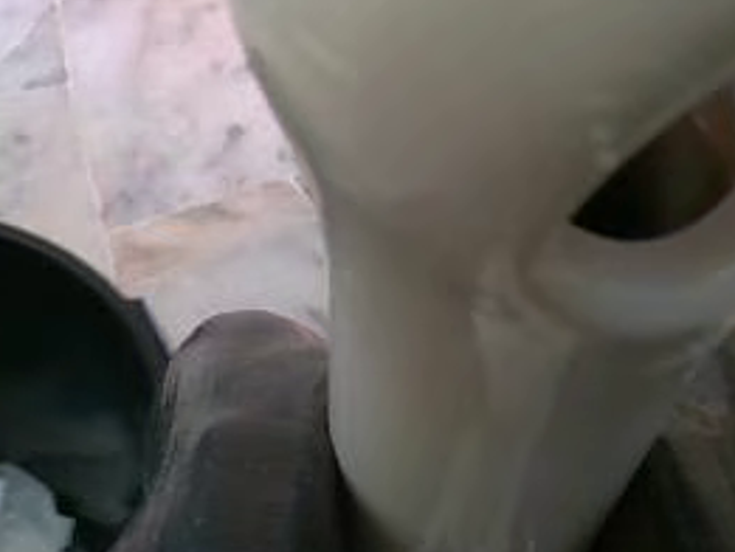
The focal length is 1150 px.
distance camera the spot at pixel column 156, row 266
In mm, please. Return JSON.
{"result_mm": 1013}

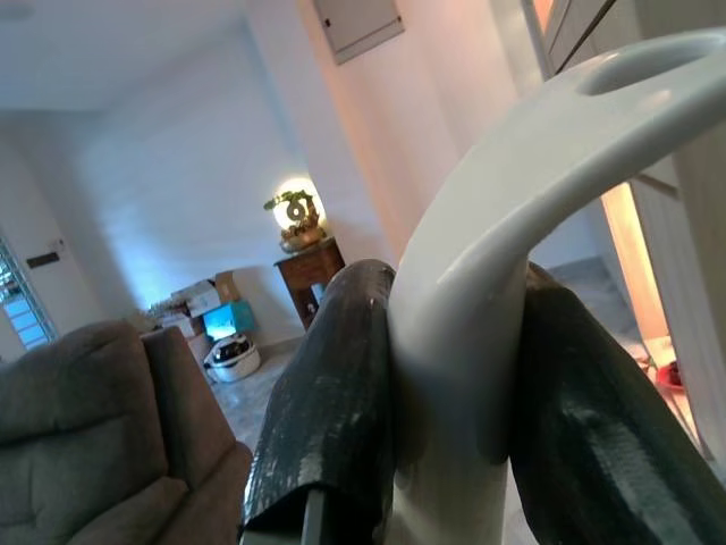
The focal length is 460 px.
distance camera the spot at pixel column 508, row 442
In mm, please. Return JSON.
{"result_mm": 70}

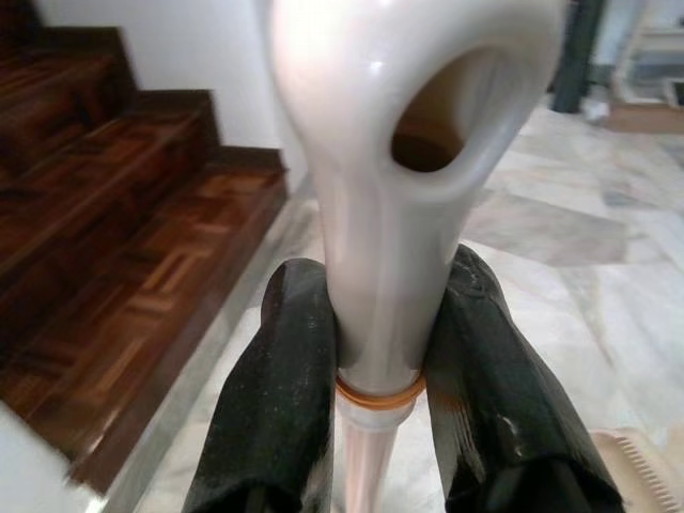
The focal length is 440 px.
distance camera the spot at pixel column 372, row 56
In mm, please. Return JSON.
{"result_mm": 72}

